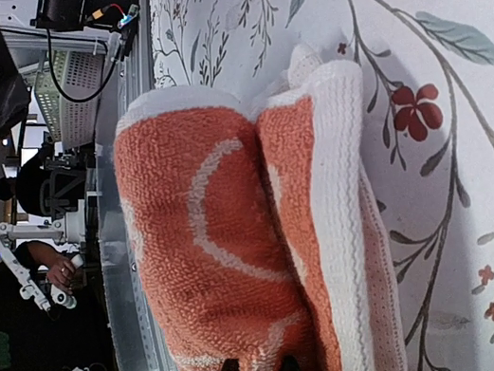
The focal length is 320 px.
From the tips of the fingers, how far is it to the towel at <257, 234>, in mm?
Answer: I'd put it at 44 mm.
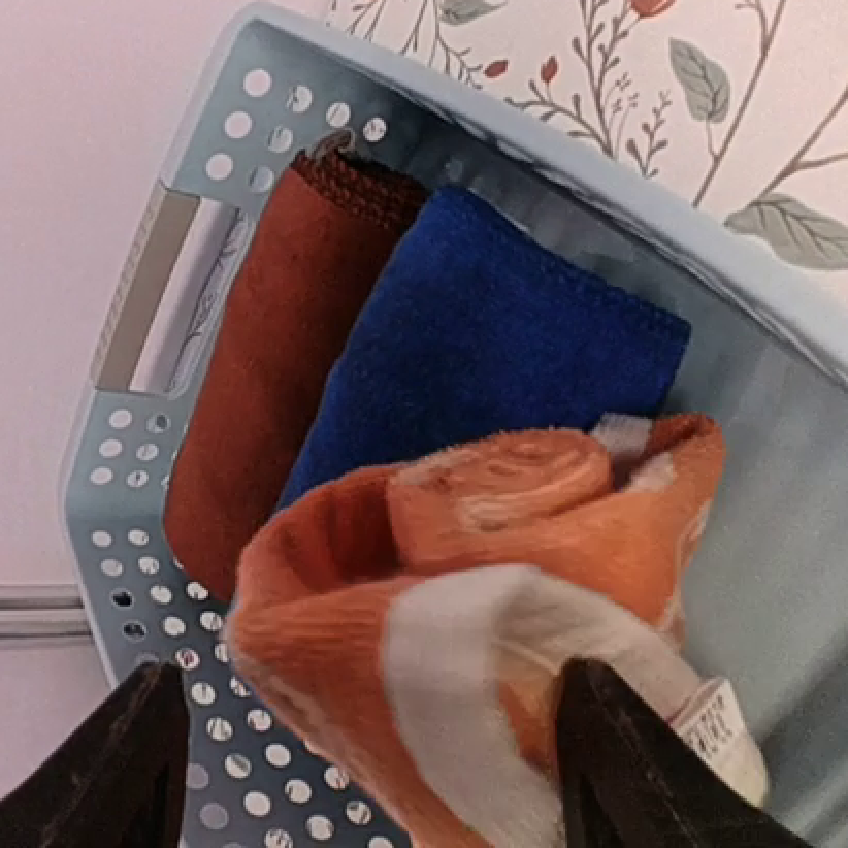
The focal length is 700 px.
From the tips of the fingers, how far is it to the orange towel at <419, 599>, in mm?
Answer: I'd put it at 19 mm.
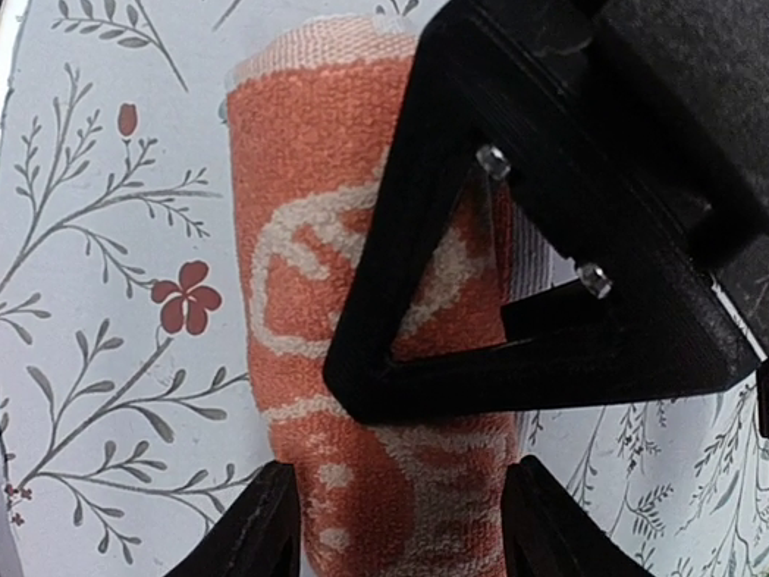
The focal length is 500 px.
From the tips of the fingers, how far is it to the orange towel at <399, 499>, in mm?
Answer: I'd put it at 9 mm.
